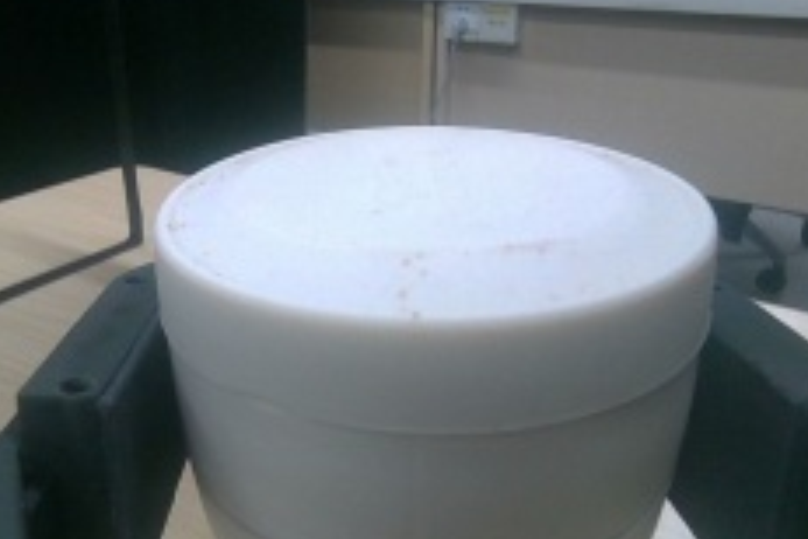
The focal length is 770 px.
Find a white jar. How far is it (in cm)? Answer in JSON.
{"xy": [438, 281], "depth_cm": 6.2}
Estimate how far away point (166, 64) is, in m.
1.632
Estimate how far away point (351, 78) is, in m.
1.887
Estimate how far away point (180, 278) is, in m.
0.068
